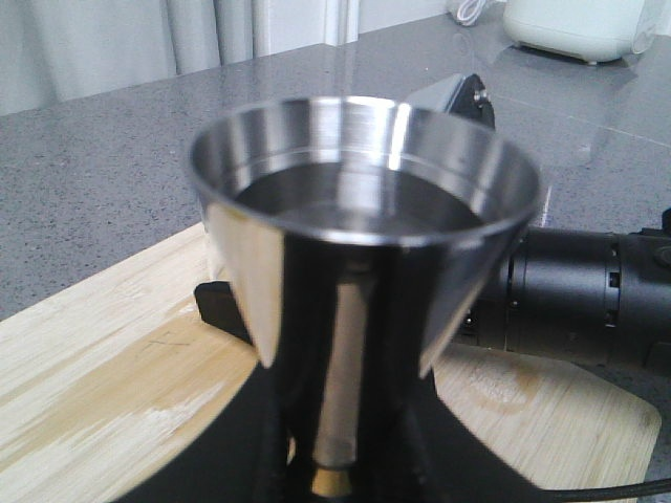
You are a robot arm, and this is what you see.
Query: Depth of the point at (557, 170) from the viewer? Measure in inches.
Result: 19.0 inches
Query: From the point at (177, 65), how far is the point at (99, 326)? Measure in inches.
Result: 18.2 inches
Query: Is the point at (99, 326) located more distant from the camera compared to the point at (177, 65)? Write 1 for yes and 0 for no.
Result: 0
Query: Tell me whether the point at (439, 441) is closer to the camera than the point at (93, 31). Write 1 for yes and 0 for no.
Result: 1
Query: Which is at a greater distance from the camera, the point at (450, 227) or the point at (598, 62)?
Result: The point at (598, 62)
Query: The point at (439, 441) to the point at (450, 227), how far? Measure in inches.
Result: 1.5 inches
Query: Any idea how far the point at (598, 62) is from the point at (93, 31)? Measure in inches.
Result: 26.7 inches
